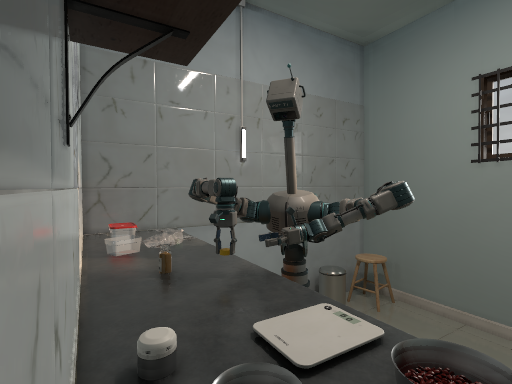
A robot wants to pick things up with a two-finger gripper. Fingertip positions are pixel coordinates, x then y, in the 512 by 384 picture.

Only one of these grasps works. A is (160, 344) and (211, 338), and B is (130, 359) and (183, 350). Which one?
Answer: B

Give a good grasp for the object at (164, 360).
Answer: [[131, 355], [181, 350]]

